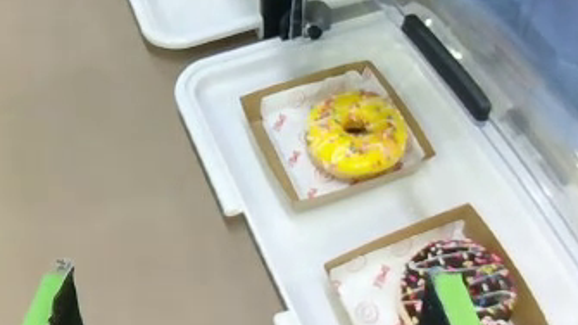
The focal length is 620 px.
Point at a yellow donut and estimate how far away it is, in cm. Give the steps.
Position in the image: (358, 133)
Edges: (306, 136), (406, 136)
Span in pixels = 406 - 306 = 100 px
Actual span ≈ 9.2 cm
Distance = focal length × actual span / span in pixels = 620 × 9.2 / 100 = 57.0 cm
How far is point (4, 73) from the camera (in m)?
0.681
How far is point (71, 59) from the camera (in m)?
0.687
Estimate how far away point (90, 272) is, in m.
0.516
